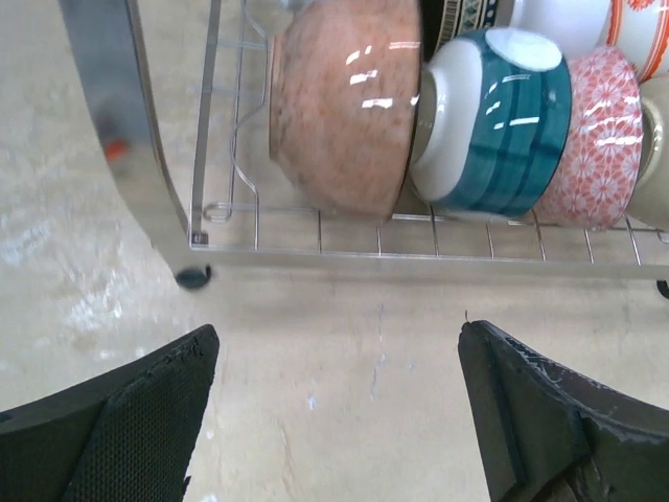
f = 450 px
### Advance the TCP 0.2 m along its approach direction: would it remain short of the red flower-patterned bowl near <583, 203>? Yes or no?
no

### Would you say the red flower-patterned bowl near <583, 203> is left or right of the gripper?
right

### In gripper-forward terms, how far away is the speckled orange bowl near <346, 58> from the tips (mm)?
109 mm

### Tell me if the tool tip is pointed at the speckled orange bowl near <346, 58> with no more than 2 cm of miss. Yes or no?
no

